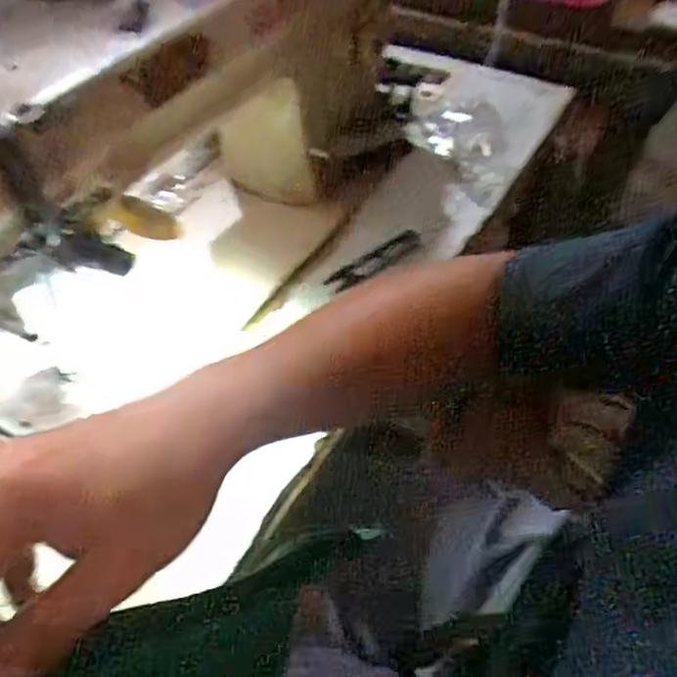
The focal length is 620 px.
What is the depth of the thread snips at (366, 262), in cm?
56.5
